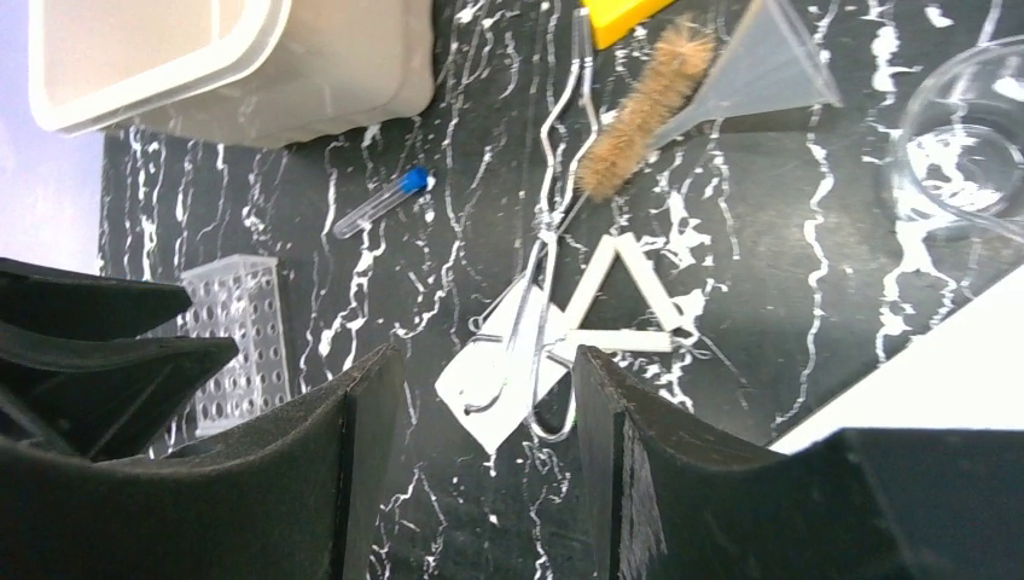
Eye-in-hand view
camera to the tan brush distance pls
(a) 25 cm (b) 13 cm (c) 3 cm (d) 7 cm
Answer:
a
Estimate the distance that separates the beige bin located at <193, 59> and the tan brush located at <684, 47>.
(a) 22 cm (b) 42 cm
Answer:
a
